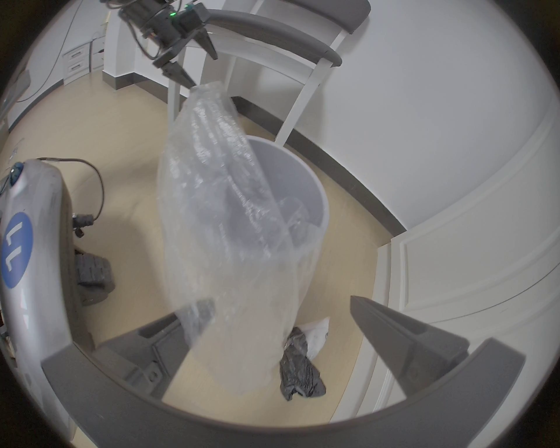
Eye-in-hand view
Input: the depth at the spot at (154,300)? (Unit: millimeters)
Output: Around 250 millimeters.
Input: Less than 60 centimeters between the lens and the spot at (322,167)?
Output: no
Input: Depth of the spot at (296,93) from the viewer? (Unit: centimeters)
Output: About 55.0 centimeters from the camera.
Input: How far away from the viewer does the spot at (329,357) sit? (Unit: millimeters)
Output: It's about 345 millimeters away.
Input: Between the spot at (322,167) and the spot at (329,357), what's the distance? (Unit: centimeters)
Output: It's about 81.0 centimeters.
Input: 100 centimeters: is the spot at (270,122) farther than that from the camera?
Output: no
